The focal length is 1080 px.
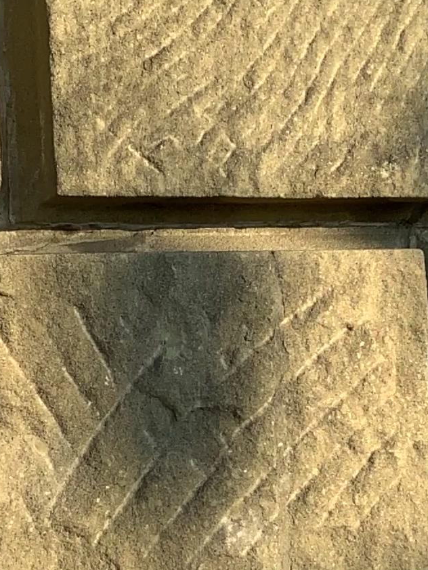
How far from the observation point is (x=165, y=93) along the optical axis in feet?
4.44

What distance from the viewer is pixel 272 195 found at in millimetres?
1412

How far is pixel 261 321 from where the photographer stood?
1384 millimetres

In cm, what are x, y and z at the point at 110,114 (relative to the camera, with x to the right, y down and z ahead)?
(-13, -21, 132)

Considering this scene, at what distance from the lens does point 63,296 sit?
4.23 feet

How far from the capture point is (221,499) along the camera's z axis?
135cm

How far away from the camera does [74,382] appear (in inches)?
50.7

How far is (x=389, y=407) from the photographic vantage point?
4.75ft

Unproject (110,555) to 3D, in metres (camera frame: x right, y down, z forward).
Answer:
(-0.13, 0.33, 1.30)

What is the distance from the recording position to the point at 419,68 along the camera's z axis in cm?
150

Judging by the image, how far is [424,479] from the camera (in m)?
1.47
